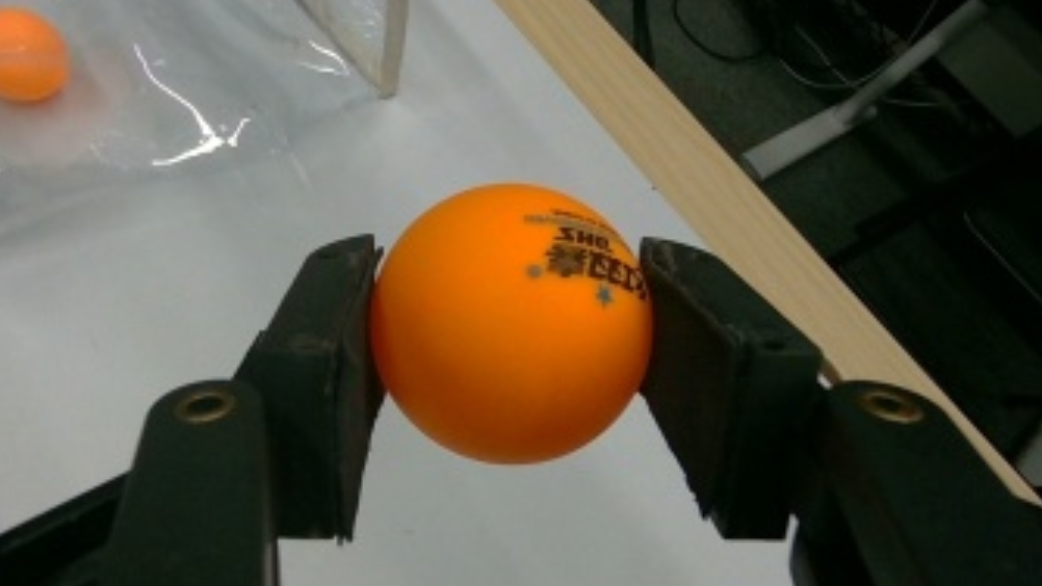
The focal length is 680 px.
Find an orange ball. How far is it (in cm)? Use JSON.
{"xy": [14, 45], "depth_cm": 28.2}
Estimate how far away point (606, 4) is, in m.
1.499
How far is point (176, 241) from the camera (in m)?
0.298
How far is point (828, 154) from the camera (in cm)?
146.7
